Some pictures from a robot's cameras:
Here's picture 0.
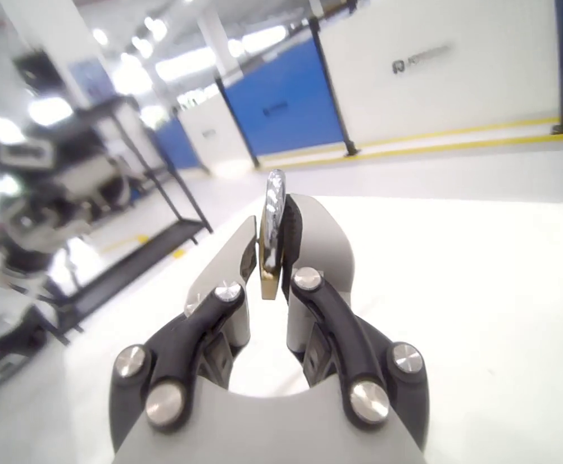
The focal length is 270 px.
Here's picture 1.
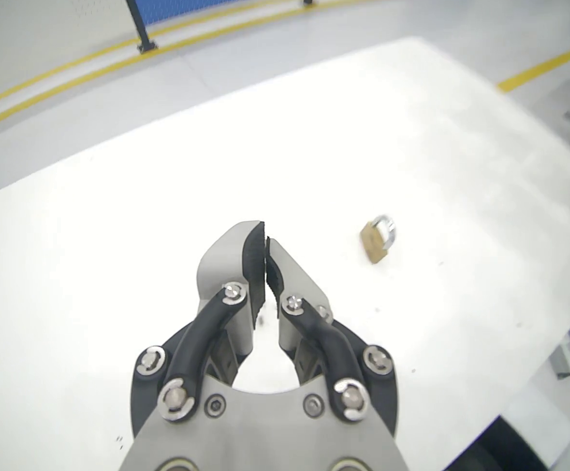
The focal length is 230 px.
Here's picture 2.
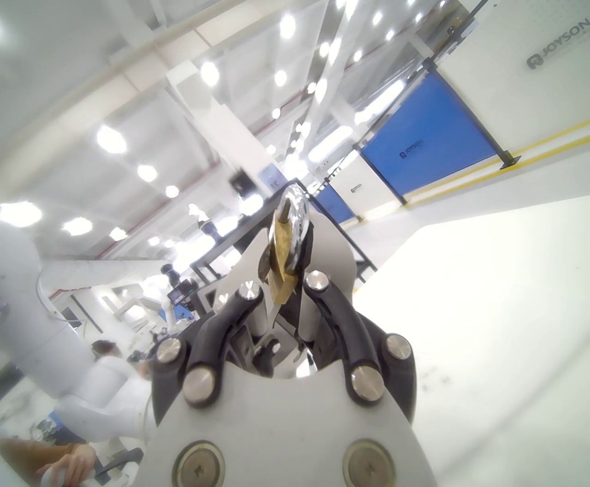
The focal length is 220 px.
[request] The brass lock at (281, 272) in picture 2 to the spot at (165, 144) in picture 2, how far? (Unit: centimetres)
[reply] 407 cm
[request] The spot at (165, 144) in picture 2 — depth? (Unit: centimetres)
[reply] 336 cm
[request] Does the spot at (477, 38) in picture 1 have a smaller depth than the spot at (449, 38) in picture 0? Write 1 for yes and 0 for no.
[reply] 0
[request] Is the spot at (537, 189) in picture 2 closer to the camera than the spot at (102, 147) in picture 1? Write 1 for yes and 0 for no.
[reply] 0
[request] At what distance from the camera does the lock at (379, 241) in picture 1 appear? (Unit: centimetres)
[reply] 27 cm
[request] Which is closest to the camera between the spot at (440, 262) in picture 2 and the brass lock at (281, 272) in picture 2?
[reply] the brass lock at (281, 272) in picture 2
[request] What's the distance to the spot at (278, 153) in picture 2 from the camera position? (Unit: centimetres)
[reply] 542 cm
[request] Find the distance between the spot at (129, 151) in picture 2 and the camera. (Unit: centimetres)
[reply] 303 cm
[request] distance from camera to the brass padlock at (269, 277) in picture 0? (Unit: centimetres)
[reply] 12 cm
